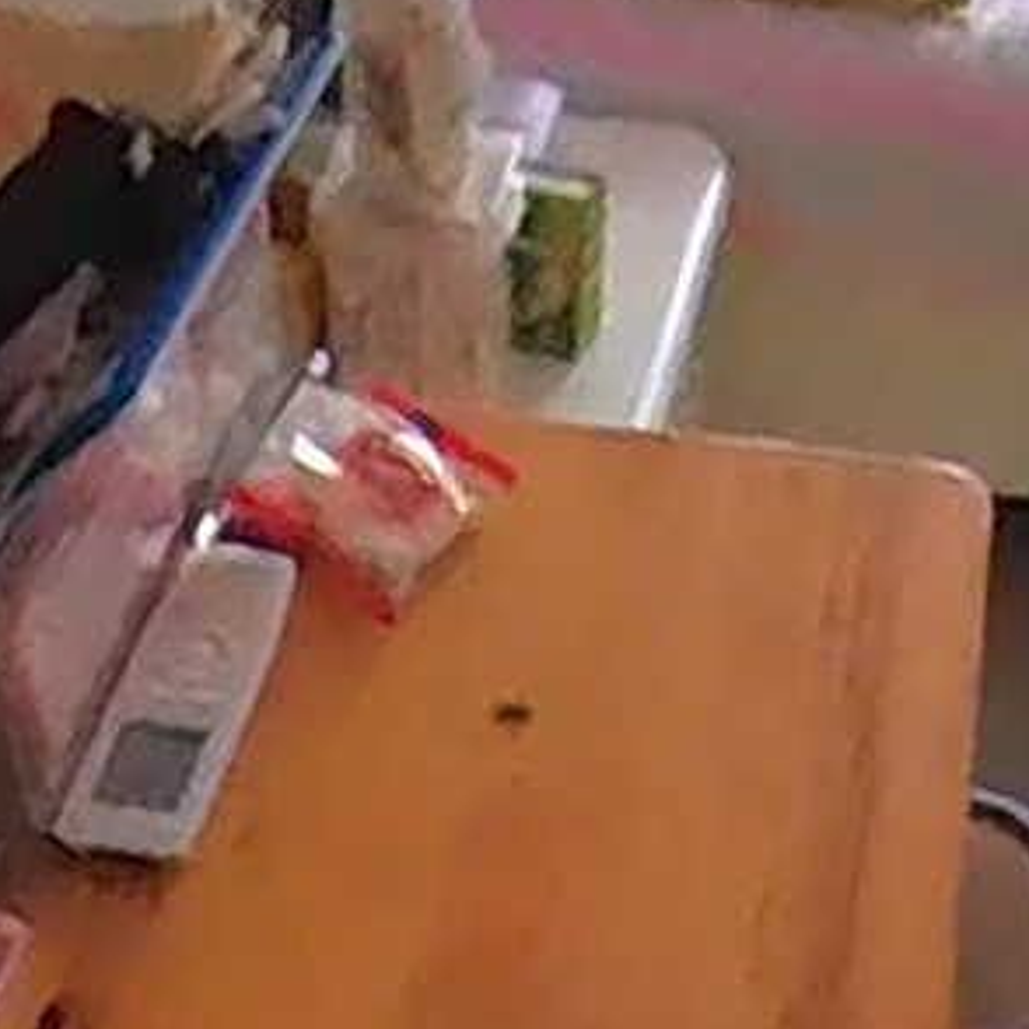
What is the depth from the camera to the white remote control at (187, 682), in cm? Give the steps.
Edge pixels: (253, 548), (112, 857)
Actual span parallel to the image plane ≈ 13.2 cm
Span in pixels = √((253 − 112)² + (857 − 548)²) = 340 px
Focal length ≈ 2250 px
Distance = focal length × actual span / span in pixels = 2250 × 13.2 / 340 = 87.4 cm
